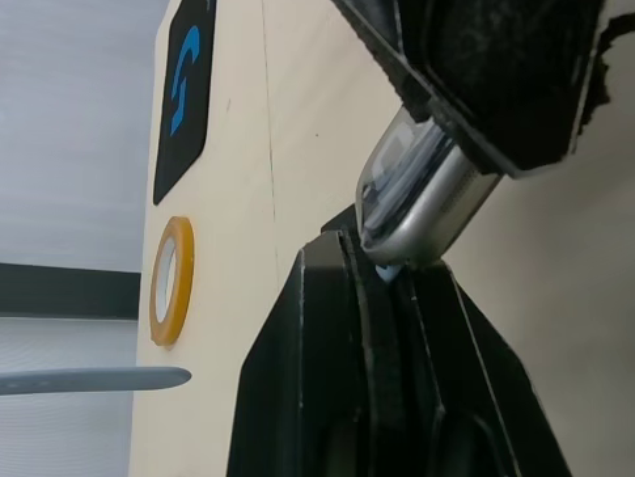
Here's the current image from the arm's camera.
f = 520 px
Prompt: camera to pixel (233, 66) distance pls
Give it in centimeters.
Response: Pixel (233, 66) is at a depth of 39.6 centimeters.

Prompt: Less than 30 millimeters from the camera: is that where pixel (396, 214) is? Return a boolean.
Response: False

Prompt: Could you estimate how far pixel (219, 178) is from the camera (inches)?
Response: Pixel (219, 178) is at a depth of 15.6 inches.

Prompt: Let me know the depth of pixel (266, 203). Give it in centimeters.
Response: The depth of pixel (266, 203) is 29.8 centimeters.

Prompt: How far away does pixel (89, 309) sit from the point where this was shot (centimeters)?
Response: Pixel (89, 309) sits 75.1 centimeters from the camera.

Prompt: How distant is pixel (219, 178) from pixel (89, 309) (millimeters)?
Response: The estimated distance from pixel (219, 178) to pixel (89, 309) is 459 millimeters.

